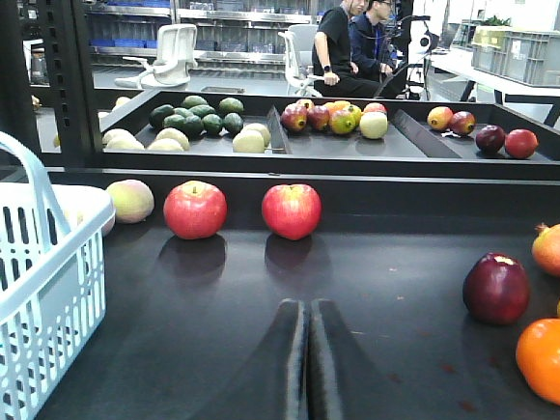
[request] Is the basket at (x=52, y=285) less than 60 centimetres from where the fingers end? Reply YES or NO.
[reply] YES
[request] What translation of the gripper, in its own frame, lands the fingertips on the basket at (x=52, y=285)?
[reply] 22.0 centimetres to the left, 13.7 centimetres down and 27.5 centimetres forward
